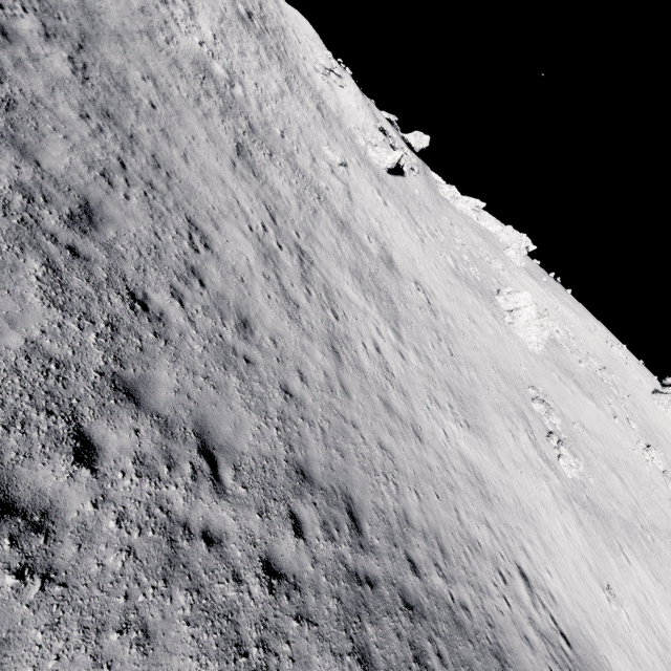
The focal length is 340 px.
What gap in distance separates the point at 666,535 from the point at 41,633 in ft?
120

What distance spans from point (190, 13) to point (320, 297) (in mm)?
19245

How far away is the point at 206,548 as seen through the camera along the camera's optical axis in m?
5.28

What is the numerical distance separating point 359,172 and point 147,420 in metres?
28.3

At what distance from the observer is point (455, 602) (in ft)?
30.8

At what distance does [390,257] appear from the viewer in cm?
2284

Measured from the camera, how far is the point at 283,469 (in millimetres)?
7422

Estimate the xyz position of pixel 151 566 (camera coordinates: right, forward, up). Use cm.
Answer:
(-253, 461, -318)

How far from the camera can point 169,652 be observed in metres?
4.23

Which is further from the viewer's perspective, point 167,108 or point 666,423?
point 666,423

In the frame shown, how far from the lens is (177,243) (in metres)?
9.06

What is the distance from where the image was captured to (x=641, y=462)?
29.8 meters

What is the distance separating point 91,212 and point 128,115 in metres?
5.57

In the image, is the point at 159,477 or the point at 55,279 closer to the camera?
the point at 159,477

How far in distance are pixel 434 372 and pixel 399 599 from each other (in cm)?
1139

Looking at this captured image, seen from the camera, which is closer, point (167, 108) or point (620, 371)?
point (167, 108)

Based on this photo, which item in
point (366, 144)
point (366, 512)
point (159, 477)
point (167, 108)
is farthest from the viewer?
point (366, 144)

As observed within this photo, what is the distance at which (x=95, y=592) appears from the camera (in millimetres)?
4043

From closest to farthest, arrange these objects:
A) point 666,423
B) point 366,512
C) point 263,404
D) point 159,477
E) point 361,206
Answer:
point 159,477, point 263,404, point 366,512, point 361,206, point 666,423

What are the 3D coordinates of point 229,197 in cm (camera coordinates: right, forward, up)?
(-410, 1293, 531)

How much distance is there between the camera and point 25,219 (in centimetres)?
611

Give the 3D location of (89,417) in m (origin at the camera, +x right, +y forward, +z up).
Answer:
(-3.72, 5.08, -1.25)

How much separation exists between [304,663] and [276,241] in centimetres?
1261
